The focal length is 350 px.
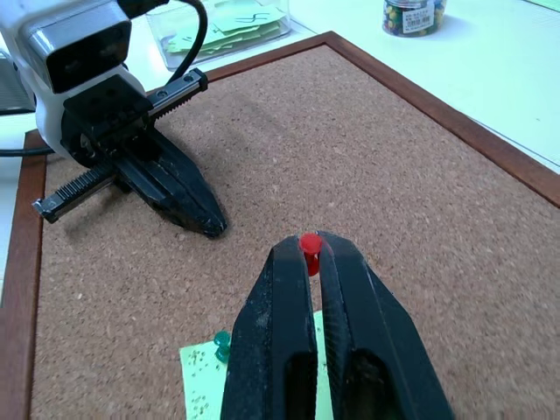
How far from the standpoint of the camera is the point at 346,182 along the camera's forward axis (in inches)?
8.01

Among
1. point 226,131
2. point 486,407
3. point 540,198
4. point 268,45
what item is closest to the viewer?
point 486,407

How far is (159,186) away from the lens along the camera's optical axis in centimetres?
18.5

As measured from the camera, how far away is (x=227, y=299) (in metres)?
0.164

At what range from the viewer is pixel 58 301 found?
17.5cm

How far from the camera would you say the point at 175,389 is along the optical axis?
0.140 meters

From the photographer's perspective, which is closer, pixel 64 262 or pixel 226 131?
pixel 64 262

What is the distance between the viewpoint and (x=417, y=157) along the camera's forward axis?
21.0 centimetres

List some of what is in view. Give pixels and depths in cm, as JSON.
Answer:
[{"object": "red pushpin", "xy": [309, 245], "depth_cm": 9.3}]

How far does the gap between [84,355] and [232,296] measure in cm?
7.1

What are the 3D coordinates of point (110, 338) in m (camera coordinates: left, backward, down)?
(0.077, -0.158, 0.059)

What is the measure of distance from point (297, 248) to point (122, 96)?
0.153m

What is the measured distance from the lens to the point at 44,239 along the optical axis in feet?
0.678

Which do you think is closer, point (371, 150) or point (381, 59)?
point (371, 150)

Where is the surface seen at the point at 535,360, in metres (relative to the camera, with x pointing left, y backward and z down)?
(-0.098, -0.131, 0.057)

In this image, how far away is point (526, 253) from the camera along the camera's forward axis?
0.526ft

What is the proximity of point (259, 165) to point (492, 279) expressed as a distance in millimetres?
141

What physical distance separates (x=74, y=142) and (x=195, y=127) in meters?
0.088
